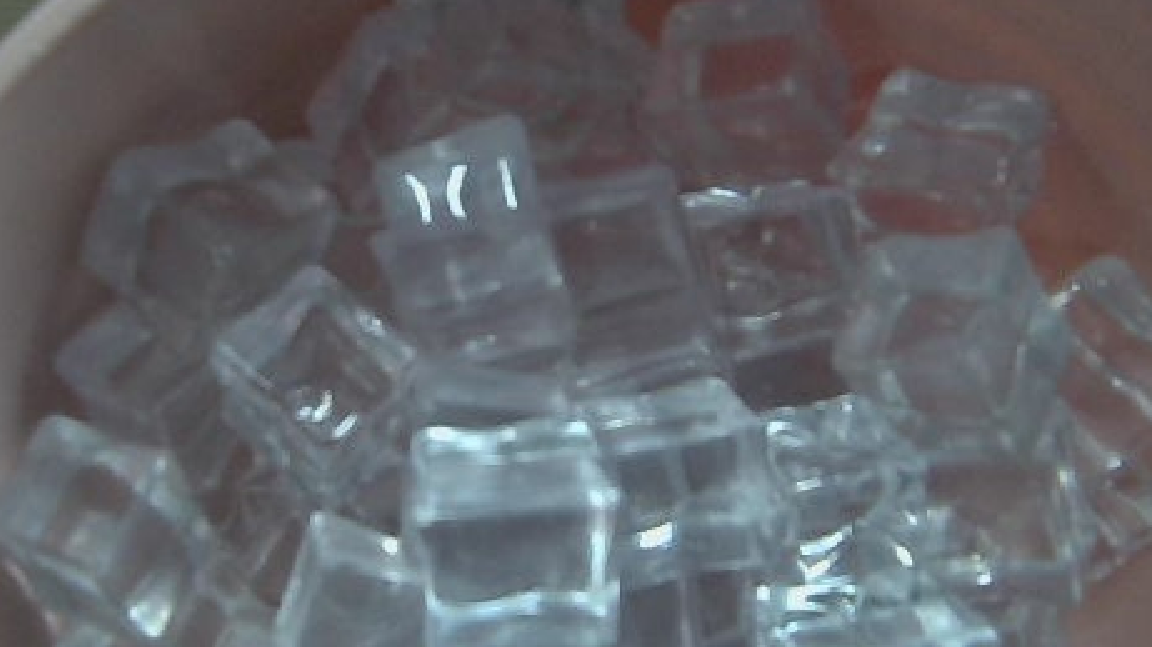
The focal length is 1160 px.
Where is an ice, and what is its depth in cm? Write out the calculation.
Position in the image: (943, 153)
Endpoints: (847, 141), (1039, 171)
Apparent size = √((1039 − 847)² + (171 − 141)²) = 194 px
True size ≈ 2.7 cm
Depth = focal length × true size / apparent size = 1160 × 2.7 / 194 = 16.1 cm
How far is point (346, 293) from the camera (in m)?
0.16
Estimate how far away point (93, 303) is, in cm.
15.8
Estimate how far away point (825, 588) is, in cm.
15.0
